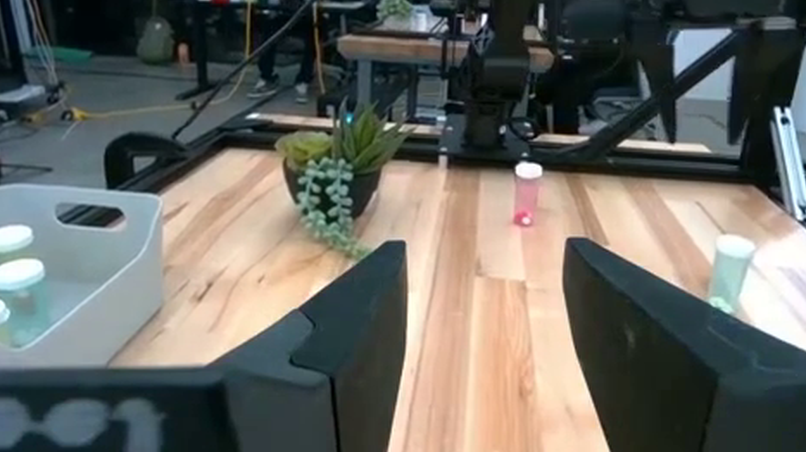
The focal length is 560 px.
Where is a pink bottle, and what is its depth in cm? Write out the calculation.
Pixel: (527, 185)
Opposite edges: (528, 163), (528, 225)
Size in the image = 225 - 163 = 62 px
Real size: about 6.6 cm
Depth = focal length * real size / size in the image = 560 * 6.6 / 62 = 59.6 cm
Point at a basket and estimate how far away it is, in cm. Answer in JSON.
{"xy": [119, 290], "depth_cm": 35.1}
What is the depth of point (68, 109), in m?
3.47
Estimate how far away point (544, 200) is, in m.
0.66
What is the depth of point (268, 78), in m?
4.04
